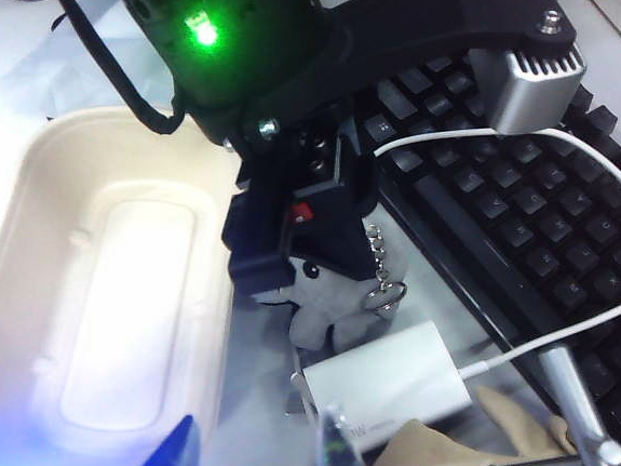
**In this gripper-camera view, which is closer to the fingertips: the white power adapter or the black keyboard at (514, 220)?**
The white power adapter

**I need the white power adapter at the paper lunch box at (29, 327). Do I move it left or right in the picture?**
Left

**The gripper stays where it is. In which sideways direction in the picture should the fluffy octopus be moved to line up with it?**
Left

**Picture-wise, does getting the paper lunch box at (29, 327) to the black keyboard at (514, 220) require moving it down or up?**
Up

